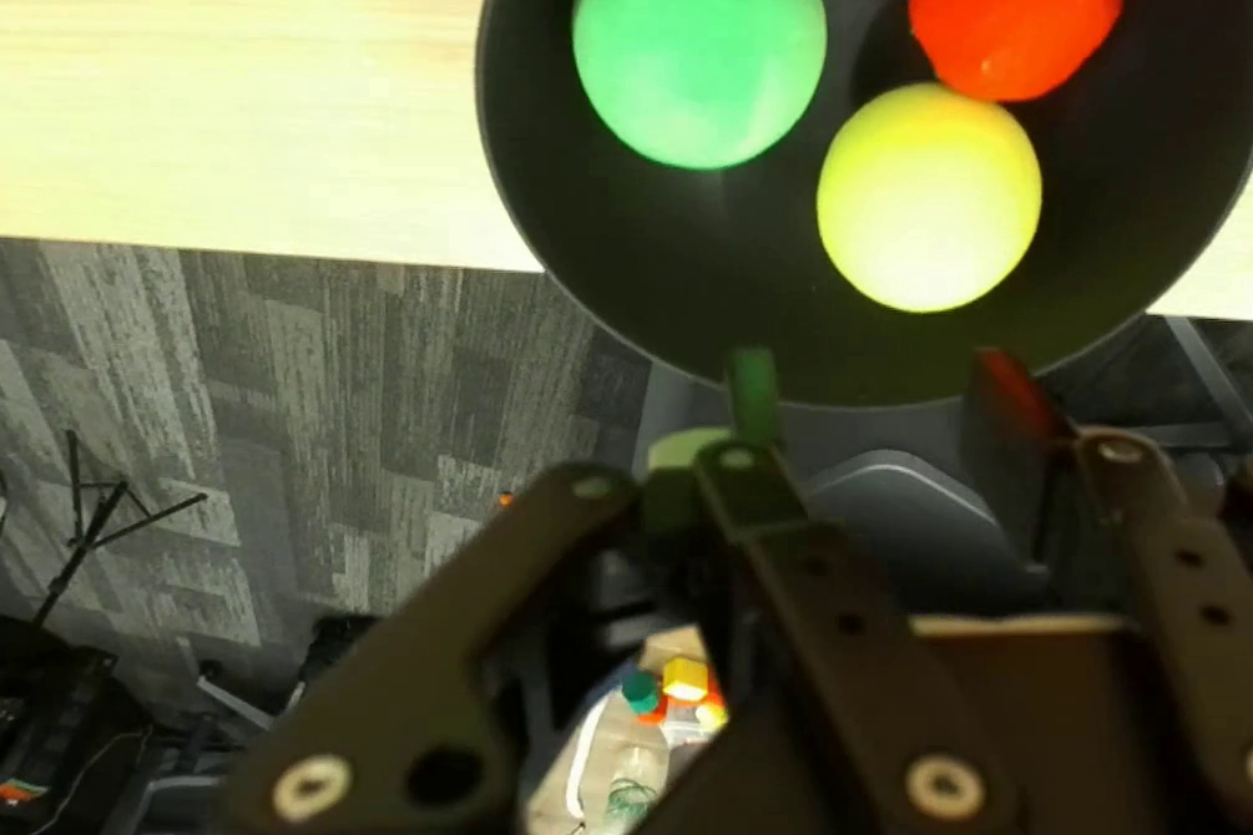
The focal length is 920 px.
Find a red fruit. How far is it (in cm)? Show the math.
Position in the image: (1014, 16)
Opposite edges: (909, 20), (1116, 20)
Span in pixels = 1116 - 909 = 207 px
Actual span ~ 4.7 cm
Distance from the camera = focal length * actual span / span in pixels = 920 * 4.7 / 207 = 20.9 cm
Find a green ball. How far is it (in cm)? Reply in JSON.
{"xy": [700, 50], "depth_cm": 20.4}
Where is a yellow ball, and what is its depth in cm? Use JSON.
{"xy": [928, 197], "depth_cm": 22.4}
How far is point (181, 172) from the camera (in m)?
0.323
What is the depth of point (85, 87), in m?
0.300
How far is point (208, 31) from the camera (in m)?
0.278
